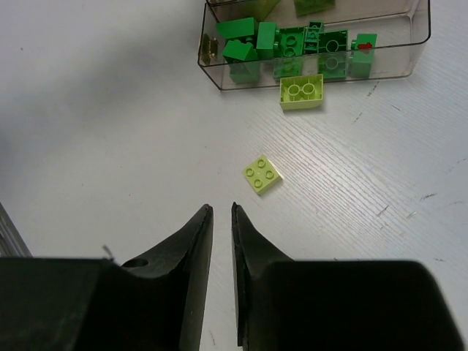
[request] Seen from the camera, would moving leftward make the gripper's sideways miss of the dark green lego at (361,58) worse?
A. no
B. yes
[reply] B.
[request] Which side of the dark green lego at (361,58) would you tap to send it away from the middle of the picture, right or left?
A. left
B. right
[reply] A.
